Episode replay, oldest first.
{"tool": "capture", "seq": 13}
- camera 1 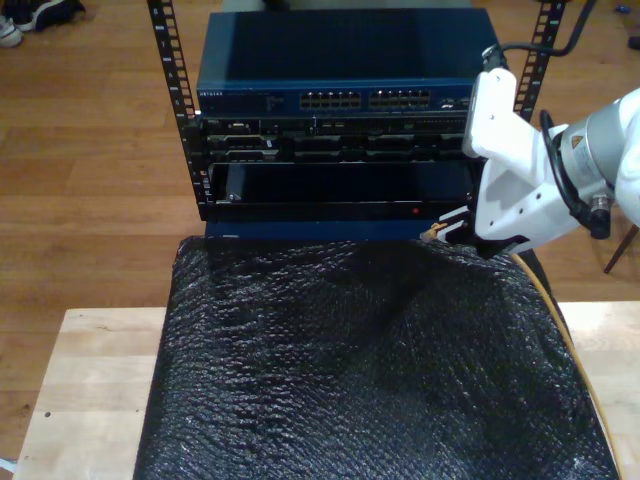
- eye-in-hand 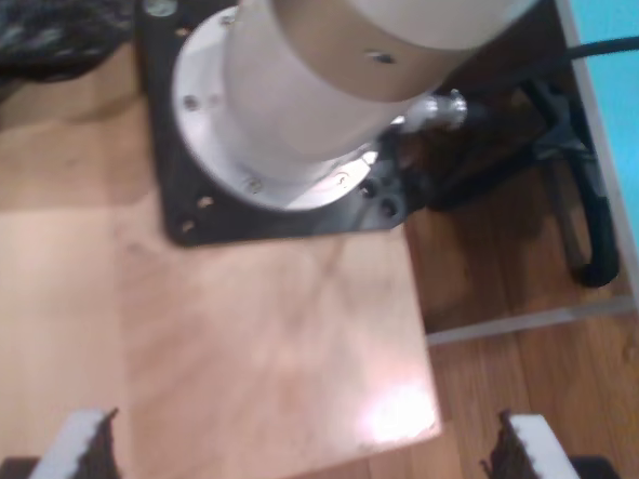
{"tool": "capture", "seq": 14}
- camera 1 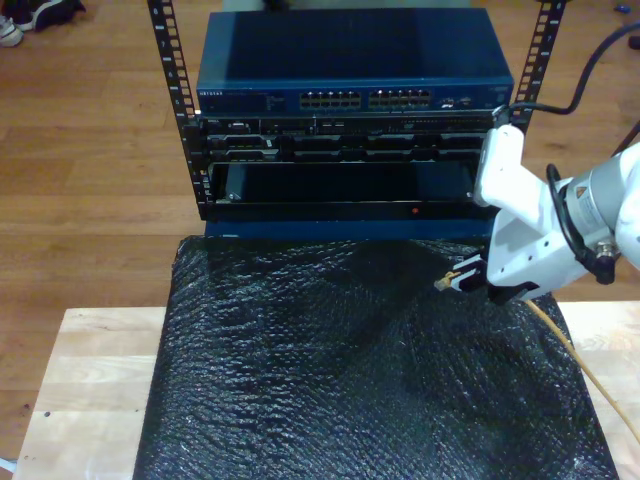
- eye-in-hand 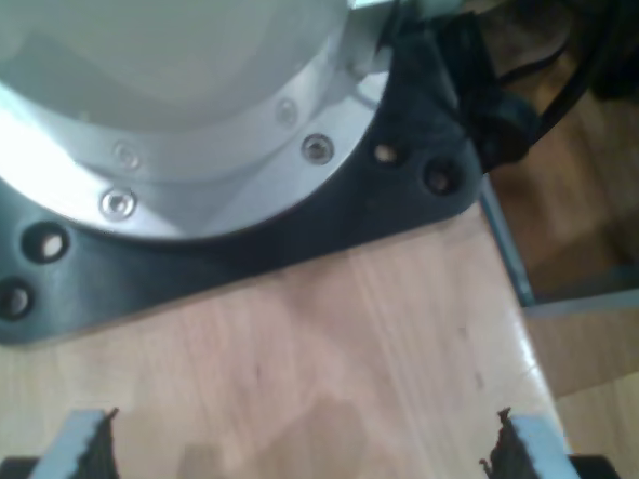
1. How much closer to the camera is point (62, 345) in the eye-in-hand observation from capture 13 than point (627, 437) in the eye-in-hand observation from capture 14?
23.7 inches
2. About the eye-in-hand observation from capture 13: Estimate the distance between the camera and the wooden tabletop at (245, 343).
13.9 inches
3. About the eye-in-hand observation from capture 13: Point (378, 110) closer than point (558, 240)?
Yes
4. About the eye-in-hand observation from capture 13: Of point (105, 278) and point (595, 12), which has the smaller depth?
Point (105, 278)
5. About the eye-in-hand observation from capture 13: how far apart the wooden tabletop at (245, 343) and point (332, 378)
2.1 inches
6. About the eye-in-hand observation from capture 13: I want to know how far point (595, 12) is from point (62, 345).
16.2 inches
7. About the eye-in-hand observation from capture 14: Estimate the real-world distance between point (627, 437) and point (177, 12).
38.6 inches
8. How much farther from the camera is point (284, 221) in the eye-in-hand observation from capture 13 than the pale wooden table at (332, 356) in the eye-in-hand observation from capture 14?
7.3 inches
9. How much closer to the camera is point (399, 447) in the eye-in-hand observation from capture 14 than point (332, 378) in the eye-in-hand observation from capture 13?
7.2 inches
